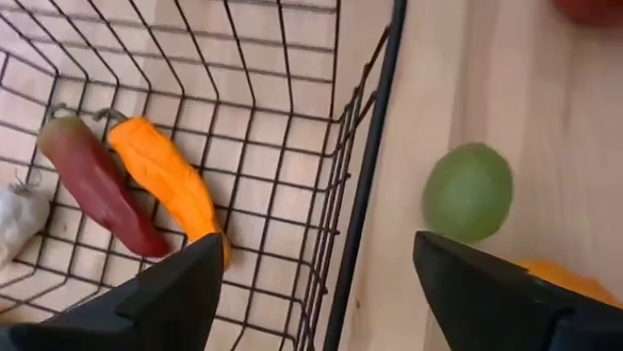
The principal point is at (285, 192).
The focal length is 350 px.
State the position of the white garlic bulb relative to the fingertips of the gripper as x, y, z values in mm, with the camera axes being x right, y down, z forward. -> (-200, -1, 118)
